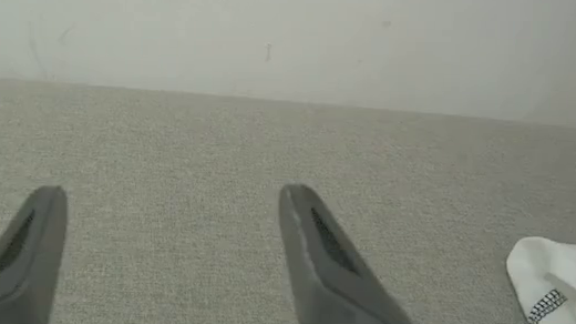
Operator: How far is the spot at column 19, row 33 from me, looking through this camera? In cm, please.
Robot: Approximately 55.8 cm.
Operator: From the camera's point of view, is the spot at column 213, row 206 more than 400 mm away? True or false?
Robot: false
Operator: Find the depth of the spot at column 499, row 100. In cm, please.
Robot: It's about 71.5 cm away.
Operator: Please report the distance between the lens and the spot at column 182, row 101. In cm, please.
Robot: Maybe 45.0 cm.
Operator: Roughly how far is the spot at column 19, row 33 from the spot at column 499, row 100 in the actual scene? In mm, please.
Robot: Around 578 mm, point to point.
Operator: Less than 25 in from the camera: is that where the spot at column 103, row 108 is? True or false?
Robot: true
